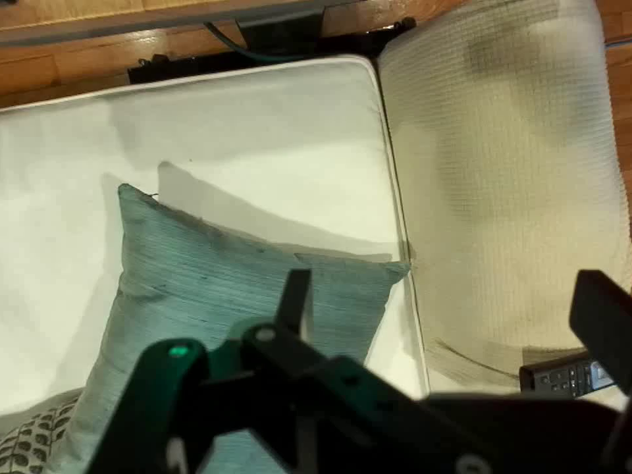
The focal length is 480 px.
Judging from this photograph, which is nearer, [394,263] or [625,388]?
[625,388]

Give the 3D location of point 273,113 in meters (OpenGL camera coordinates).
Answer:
(-0.056, 0.166, -0.657)

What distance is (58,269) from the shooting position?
0.687m

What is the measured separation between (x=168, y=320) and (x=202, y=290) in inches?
1.98

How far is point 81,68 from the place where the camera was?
3.676ft

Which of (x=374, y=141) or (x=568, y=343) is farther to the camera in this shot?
(x=374, y=141)

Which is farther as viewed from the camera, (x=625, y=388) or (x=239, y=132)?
(x=239, y=132)

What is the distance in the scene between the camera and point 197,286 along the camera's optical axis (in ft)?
1.818

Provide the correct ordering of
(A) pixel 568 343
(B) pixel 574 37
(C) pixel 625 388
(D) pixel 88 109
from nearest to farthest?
(C) pixel 625 388 < (B) pixel 574 37 < (A) pixel 568 343 < (D) pixel 88 109

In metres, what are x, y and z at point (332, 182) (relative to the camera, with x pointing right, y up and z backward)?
(0.024, 0.077, -0.682)

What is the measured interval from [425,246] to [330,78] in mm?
266

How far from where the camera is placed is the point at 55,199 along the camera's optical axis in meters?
0.666

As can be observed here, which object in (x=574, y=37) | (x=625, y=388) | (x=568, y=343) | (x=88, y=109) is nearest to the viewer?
(x=625, y=388)

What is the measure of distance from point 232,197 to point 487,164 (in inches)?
13.28

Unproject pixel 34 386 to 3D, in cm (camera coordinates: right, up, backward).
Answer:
(-40.3, -21.5, -72.4)

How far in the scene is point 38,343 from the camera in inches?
27.95

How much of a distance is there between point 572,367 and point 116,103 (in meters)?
0.641

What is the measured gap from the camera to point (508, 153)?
1.741 ft

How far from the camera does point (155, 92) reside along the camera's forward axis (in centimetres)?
64.8

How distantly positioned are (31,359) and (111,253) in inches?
7.78

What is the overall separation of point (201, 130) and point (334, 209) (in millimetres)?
209

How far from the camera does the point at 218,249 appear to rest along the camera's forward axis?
22.43 inches

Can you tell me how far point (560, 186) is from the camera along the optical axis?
0.523 m
